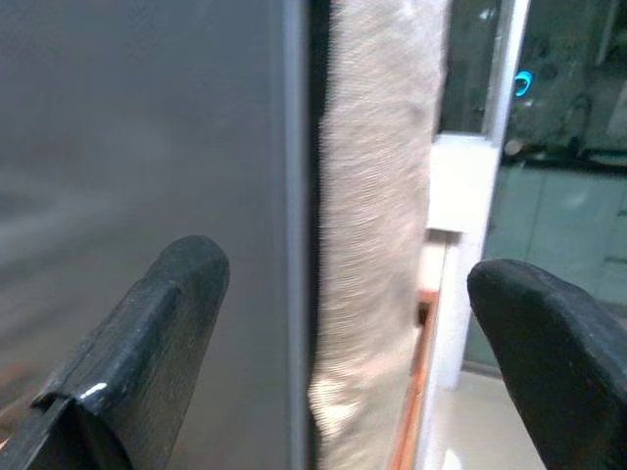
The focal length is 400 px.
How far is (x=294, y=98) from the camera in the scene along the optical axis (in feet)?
0.63

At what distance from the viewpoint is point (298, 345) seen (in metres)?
0.23

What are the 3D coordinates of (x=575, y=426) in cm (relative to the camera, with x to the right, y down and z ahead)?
(4.2, 3.0, 6.5)

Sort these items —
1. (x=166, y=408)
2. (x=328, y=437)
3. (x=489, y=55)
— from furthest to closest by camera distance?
1. (x=489, y=55)
2. (x=328, y=437)
3. (x=166, y=408)

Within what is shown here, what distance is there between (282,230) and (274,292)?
0.03 metres

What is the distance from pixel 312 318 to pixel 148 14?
174mm

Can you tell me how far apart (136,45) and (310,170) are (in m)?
0.10

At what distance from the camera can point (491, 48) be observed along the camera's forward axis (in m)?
1.00

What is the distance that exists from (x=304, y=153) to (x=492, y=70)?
3.227 ft

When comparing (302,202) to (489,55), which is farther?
(489,55)

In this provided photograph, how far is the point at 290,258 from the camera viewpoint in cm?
21.0

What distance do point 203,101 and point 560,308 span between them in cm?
16.6

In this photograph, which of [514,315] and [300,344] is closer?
[514,315]

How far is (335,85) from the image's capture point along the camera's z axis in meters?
0.22

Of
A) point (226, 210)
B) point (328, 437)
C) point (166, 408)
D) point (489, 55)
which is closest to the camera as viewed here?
point (166, 408)

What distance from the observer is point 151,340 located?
6.1 centimetres

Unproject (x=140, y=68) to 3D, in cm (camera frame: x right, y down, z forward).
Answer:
(-8.4, -8.3, 18.7)

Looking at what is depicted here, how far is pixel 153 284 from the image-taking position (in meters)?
0.07

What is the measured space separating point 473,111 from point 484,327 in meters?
1.08

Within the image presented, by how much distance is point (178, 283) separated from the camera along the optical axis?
73mm

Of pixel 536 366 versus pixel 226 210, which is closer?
pixel 536 366

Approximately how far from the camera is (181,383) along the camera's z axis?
0.07 metres

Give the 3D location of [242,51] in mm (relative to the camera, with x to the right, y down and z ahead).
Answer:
(-32, -82, 170)
